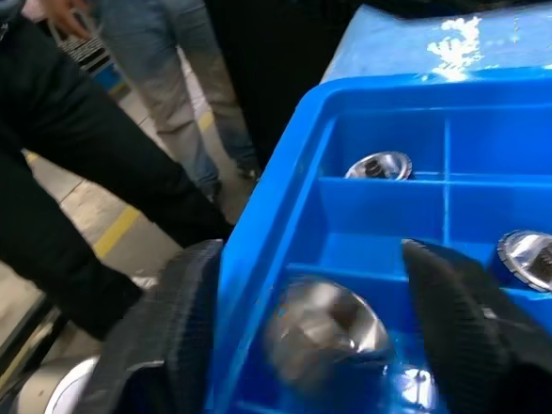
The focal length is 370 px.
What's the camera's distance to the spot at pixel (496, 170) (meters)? ~0.189 m
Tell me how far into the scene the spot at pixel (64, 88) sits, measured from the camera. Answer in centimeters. ~62.9 cm
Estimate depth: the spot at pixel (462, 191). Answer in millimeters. ~153 mm
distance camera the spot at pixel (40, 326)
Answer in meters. ~1.005 m
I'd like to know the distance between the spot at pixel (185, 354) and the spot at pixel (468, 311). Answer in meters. ~0.053 m
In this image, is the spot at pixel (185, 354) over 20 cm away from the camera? No
